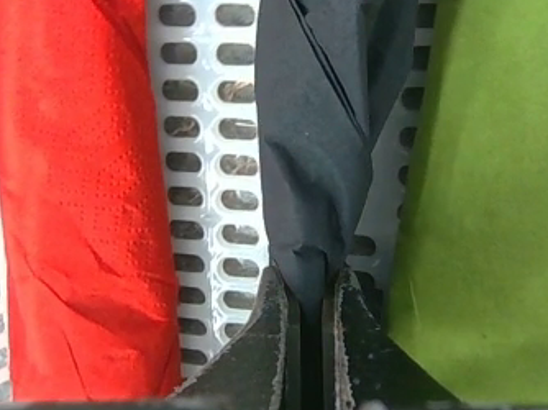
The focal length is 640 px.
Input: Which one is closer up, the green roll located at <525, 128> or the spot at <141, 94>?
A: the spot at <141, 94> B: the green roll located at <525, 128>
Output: B
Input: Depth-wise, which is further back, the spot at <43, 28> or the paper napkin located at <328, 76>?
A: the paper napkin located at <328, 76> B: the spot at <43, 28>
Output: B
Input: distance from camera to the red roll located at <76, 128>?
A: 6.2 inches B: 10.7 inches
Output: A
